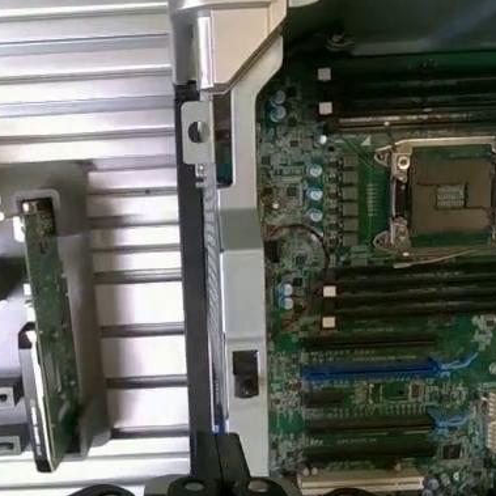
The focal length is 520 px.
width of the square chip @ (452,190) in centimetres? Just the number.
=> 5.5
